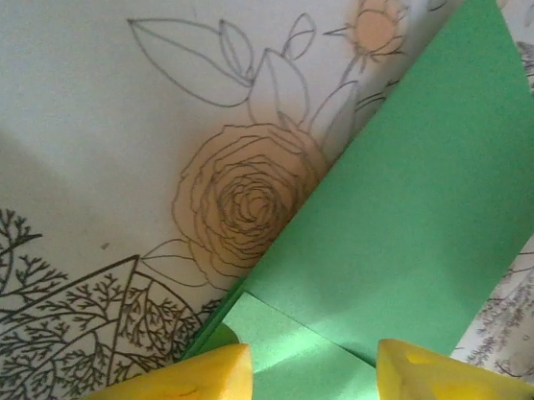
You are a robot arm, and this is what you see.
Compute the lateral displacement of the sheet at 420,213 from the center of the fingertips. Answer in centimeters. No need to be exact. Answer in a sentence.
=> Measured sideways from the fingers, the position of the sheet at 420,213 is 3 centimeters to the right.
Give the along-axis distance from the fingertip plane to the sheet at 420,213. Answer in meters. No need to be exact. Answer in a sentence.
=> Along the tool axis, the sheet at 420,213 sits beyond the tool tip by 0.04 meters.
